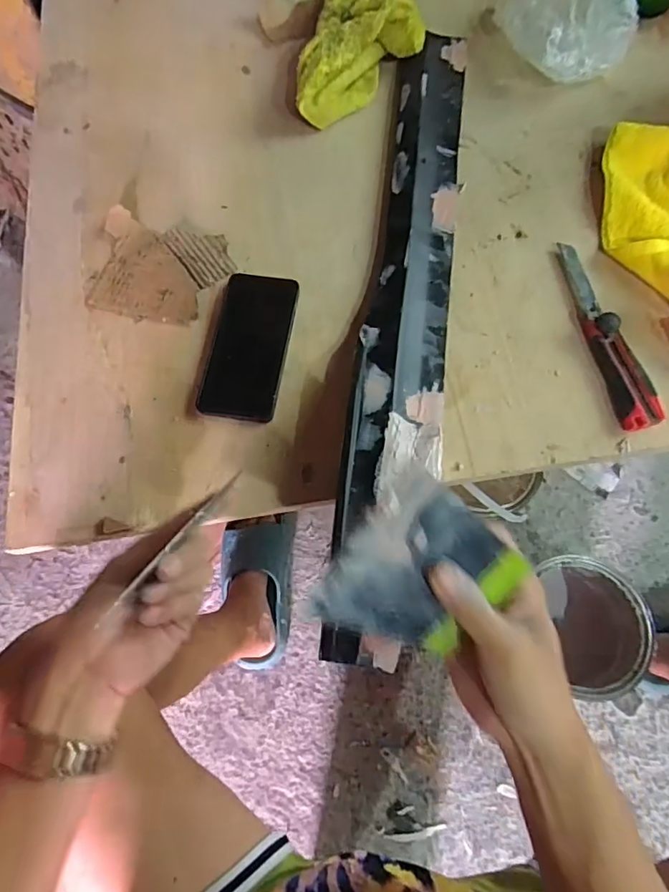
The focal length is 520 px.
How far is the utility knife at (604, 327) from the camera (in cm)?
52.7
